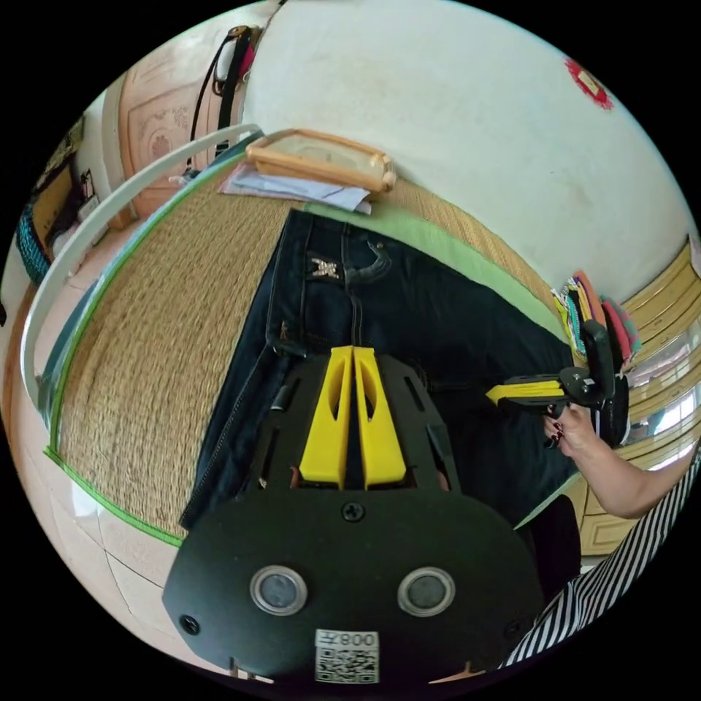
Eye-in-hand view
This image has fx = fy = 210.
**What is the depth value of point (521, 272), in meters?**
0.660 meters

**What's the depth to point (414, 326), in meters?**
0.304 meters

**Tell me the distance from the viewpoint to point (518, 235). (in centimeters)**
65.7 centimeters

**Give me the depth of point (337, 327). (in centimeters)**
25.2 centimeters

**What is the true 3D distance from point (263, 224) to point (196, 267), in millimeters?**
142 millimeters

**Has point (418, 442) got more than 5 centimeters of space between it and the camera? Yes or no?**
Yes

